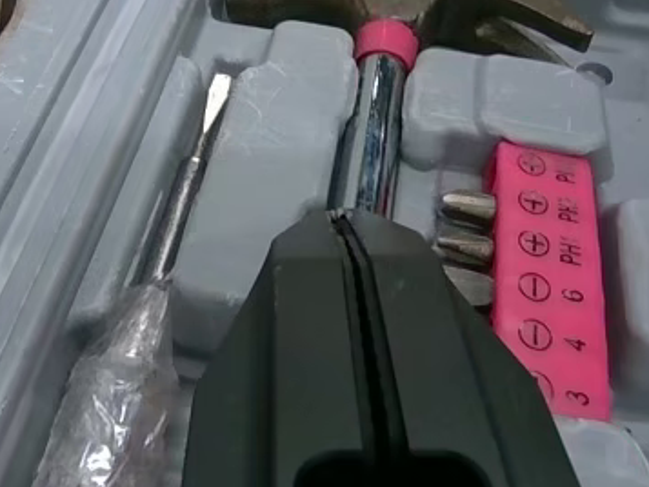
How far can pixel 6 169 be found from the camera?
114mm

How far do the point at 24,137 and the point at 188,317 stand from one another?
4.3cm

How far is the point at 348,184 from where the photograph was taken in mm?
121

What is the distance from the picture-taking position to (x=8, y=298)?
0.336 ft

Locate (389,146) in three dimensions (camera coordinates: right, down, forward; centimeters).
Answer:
(1.1, -1.8, 12.7)

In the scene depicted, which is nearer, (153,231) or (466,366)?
(466,366)

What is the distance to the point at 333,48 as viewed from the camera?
134mm

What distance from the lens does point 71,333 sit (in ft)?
0.335

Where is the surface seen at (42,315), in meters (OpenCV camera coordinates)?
(-0.040, 0.010, 0.101)

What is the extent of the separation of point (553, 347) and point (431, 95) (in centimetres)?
4.9

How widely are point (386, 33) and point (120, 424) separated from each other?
86 mm

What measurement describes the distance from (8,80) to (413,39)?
7.7cm

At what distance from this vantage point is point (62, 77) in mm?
125

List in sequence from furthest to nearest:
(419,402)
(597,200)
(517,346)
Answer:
(597,200)
(517,346)
(419,402)

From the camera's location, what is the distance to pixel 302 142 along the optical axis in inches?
4.83

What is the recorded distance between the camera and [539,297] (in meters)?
0.110

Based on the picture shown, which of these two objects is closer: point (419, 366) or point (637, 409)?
point (419, 366)

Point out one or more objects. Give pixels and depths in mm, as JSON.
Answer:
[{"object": "thin screwdriver", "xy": [166, 257], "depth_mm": 113}, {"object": "pink bit rack", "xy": [544, 273], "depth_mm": 112}]
